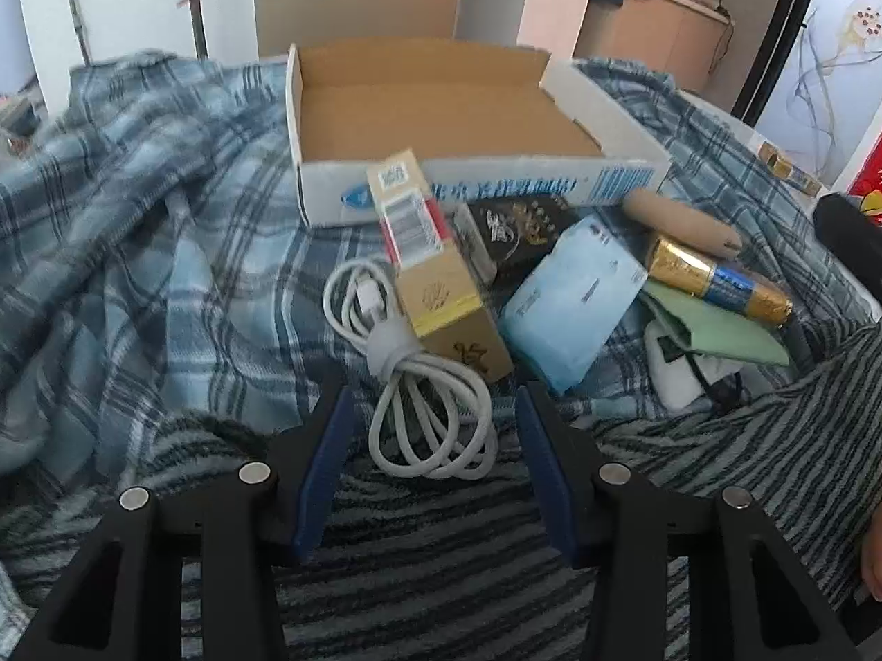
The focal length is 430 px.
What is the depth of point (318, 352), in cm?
16.7
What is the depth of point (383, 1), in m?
0.896
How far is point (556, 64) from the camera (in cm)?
35.3
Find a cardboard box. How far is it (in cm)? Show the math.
Position in the image: (440, 300)
Opposite edges: (396, 291), (463, 259)
Apparent span = sqrt((463 - 396)^2 + (291 - 259)^2) = 74 px
True span ≈ 2.4 cm
Depth = focal length * true span / apparent span = 430 * 2.4 / 74 = 13.9 cm
